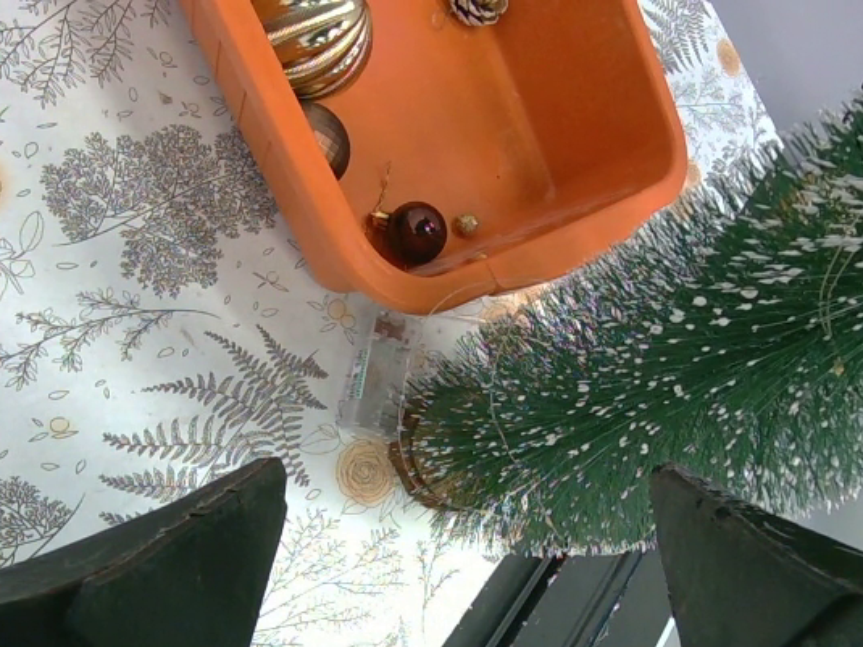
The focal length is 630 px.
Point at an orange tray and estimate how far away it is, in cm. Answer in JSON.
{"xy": [536, 125], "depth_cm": 47.3}
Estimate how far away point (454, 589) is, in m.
0.402
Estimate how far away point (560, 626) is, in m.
0.448
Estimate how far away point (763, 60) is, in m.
0.709
